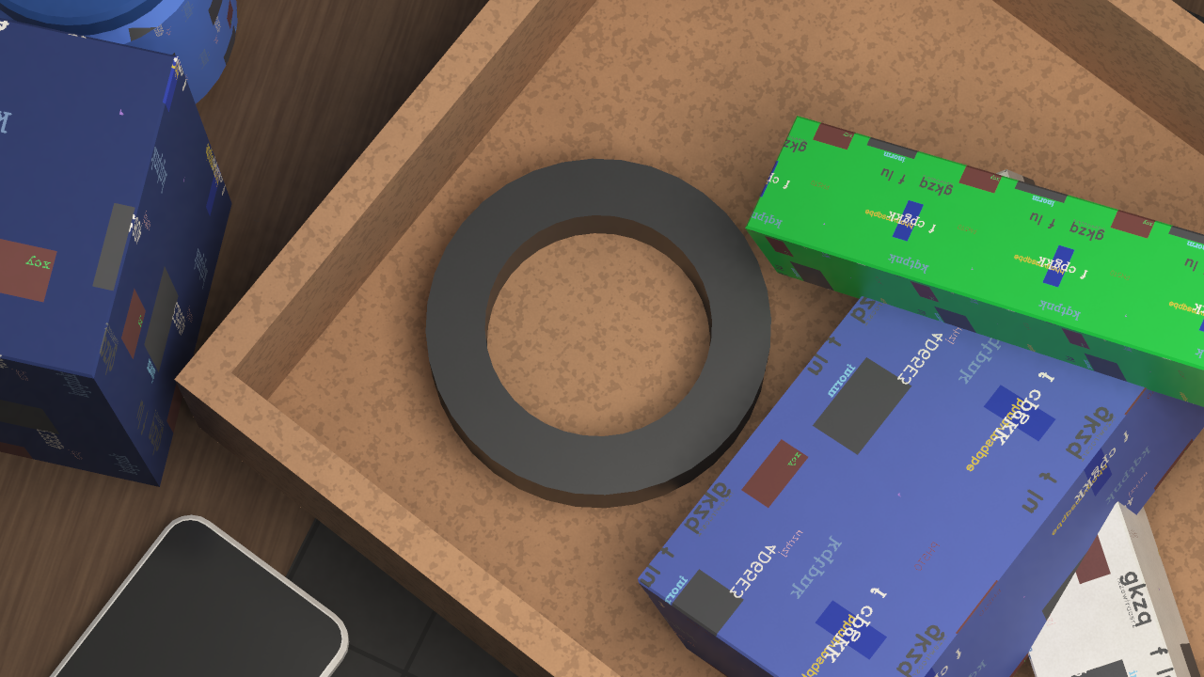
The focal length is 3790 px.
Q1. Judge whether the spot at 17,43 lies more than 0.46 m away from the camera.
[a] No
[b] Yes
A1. b

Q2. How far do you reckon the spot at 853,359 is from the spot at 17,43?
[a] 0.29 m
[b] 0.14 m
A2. a

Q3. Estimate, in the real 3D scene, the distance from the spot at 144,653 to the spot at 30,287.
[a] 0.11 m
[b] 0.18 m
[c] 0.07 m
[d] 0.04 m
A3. b

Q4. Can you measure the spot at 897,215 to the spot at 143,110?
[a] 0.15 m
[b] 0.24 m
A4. b

